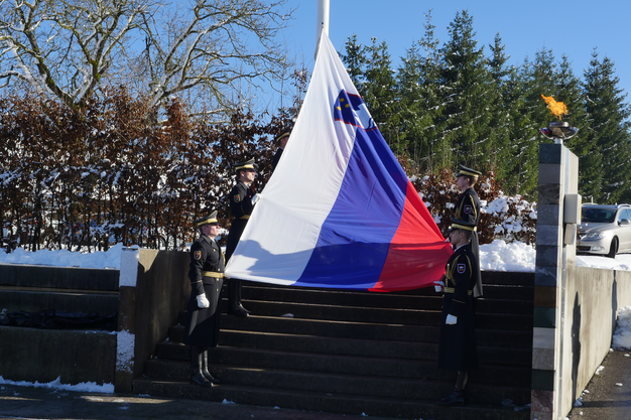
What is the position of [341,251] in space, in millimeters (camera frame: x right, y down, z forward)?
(332, 533, 7560)

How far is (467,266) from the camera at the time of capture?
6275 millimetres

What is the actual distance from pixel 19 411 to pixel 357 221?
4452 mm

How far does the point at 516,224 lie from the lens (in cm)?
1230

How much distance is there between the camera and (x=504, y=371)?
645cm

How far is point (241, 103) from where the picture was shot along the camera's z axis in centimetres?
1801

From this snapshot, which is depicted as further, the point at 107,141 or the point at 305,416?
the point at 107,141

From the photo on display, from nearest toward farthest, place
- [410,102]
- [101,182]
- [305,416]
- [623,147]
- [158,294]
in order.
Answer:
[305,416] → [158,294] → [101,182] → [410,102] → [623,147]

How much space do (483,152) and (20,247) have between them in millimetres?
27868

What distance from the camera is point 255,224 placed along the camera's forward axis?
7372 millimetres

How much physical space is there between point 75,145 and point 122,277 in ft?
19.4

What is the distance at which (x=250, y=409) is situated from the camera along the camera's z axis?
6.38 meters

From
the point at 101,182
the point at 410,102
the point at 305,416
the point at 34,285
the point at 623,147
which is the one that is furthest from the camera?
the point at 623,147

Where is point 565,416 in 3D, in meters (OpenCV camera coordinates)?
(2.62, 2.16, 6.11)

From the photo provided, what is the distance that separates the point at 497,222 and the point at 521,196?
2.59ft

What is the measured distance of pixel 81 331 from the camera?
728 centimetres

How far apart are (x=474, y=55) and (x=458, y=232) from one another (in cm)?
3189

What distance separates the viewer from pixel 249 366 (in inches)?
282

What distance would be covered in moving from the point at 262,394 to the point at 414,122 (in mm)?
26550

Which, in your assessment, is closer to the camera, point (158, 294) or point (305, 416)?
point (305, 416)

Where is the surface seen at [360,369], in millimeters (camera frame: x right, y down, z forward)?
(522, 1852, 6809)

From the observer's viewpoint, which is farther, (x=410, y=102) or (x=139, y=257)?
(x=410, y=102)

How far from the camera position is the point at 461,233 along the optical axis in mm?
6484
